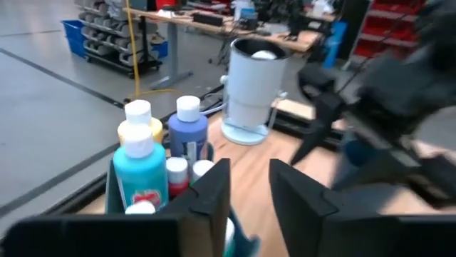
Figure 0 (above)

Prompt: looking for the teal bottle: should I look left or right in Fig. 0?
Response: left

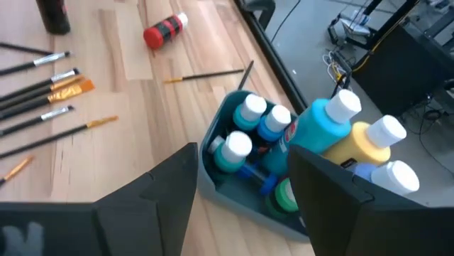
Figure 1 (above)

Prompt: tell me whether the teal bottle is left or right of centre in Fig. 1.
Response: right

